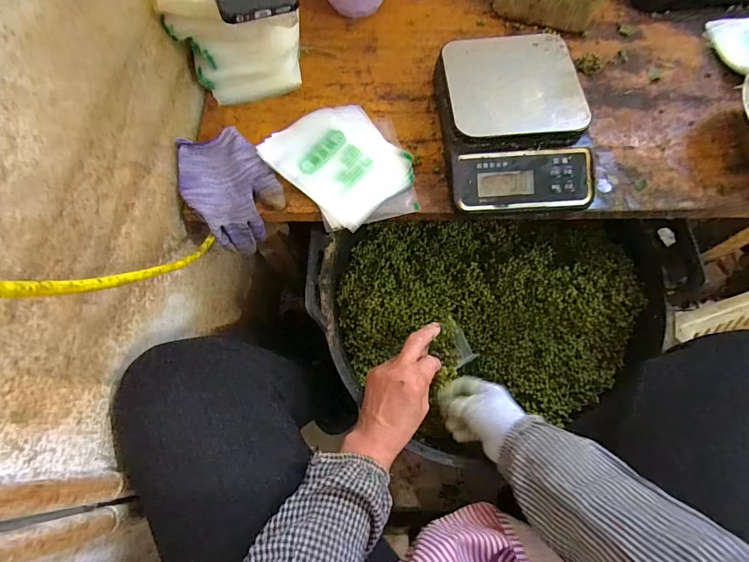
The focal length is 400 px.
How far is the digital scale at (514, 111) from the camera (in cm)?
44.0
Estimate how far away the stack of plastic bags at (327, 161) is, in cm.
44.8
